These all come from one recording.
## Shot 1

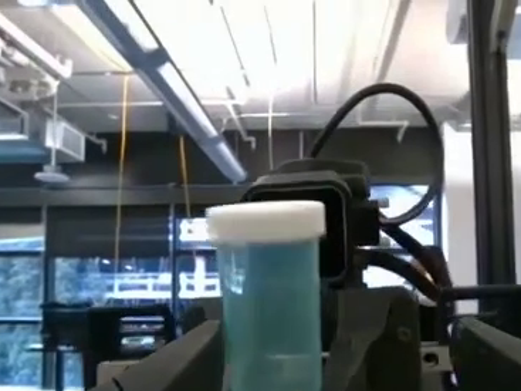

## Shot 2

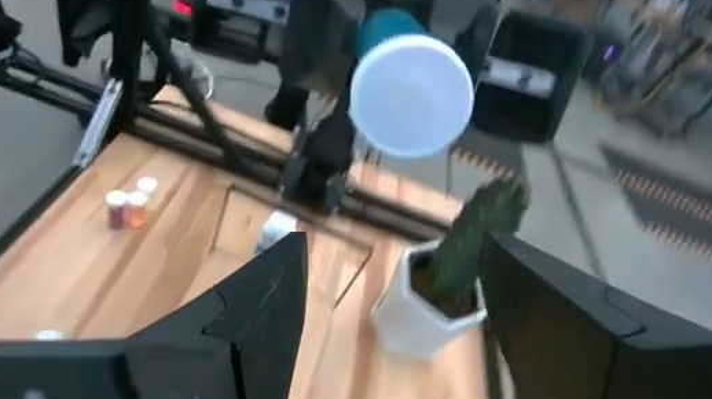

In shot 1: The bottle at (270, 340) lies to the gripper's left.
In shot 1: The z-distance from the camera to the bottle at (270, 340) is 100 millimeters.
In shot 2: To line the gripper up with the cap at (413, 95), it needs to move 3 millimeters right.
